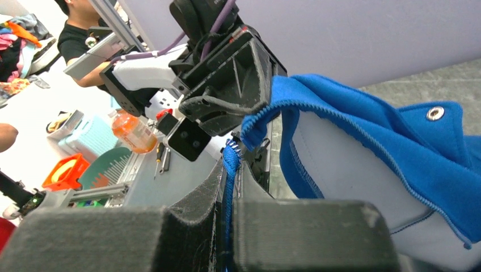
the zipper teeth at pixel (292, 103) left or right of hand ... right
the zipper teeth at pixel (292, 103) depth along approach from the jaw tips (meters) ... 0.04
